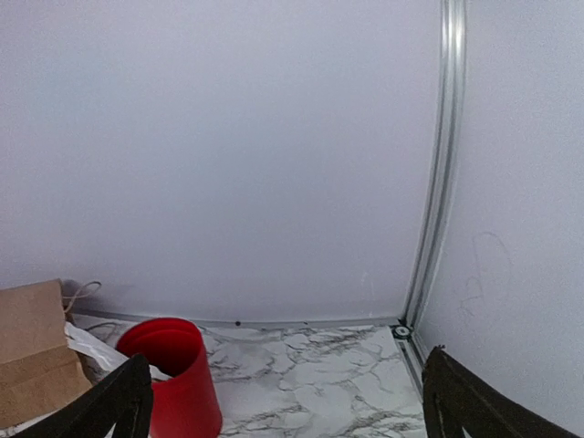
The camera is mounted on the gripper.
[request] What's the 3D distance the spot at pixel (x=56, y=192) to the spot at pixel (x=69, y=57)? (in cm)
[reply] 24.4 cm
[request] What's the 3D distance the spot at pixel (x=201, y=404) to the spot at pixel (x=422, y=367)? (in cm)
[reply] 37.6 cm
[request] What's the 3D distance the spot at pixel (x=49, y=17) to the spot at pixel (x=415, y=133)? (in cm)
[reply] 66.1 cm
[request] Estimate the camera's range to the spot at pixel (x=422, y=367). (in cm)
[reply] 47.0 cm
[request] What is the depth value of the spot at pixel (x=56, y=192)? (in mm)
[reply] 479 mm
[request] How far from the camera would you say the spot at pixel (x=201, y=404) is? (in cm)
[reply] 30.1 cm
